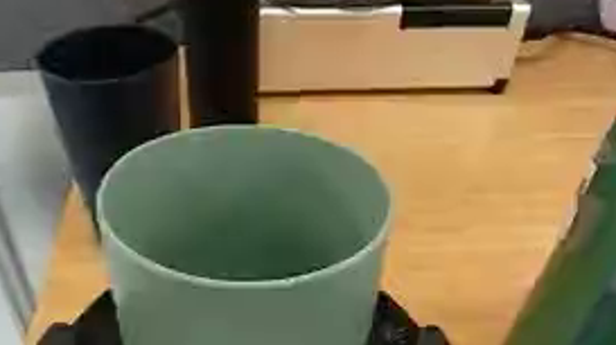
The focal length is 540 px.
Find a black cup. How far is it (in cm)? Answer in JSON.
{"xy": [125, 104], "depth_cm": 32.4}
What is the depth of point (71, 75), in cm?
36.9
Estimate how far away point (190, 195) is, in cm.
18.0
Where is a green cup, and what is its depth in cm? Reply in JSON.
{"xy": [244, 233], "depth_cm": 19.1}
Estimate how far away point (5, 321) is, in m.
1.272
